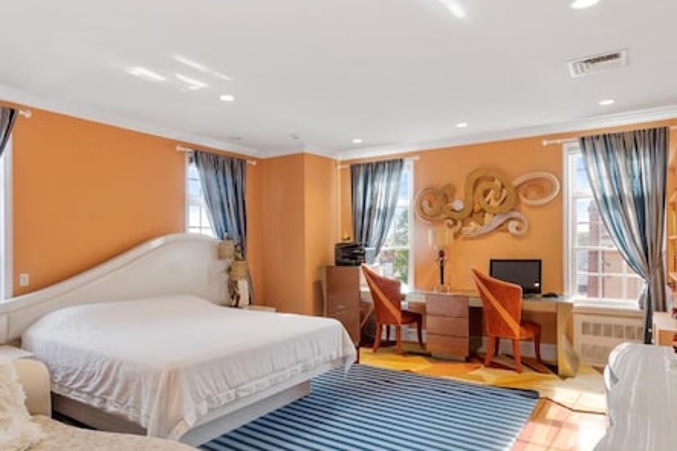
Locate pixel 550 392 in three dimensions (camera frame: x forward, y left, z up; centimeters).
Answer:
(396, -184, -145)

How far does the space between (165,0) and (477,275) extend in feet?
11.7

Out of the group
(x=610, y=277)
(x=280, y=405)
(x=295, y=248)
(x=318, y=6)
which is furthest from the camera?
(x=295, y=248)

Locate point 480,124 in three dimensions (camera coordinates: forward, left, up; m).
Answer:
(4.92, -1.47, 1.03)

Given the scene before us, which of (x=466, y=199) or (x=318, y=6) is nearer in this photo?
(x=318, y=6)

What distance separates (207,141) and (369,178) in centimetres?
210

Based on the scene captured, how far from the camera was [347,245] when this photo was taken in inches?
228

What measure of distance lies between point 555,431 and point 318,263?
3.38m

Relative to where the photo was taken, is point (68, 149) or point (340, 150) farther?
point (340, 150)

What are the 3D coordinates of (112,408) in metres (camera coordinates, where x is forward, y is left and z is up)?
(2.56, 1.32, -1.07)

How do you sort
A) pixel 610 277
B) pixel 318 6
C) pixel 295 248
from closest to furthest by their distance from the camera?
pixel 318 6 → pixel 610 277 → pixel 295 248

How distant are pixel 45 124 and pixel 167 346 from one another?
7.68 feet

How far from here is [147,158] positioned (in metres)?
4.65

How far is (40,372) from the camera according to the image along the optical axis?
2236 millimetres

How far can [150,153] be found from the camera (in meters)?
4.68

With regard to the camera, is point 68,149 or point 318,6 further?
point 68,149

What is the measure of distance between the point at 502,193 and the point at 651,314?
185 centimetres

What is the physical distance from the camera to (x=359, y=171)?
6.18 metres

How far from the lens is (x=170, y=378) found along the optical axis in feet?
7.93

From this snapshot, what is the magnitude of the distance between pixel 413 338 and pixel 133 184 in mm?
3744

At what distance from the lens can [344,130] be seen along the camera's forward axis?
5080mm

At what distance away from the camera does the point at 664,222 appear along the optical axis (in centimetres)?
438

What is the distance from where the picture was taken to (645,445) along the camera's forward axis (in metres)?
1.18
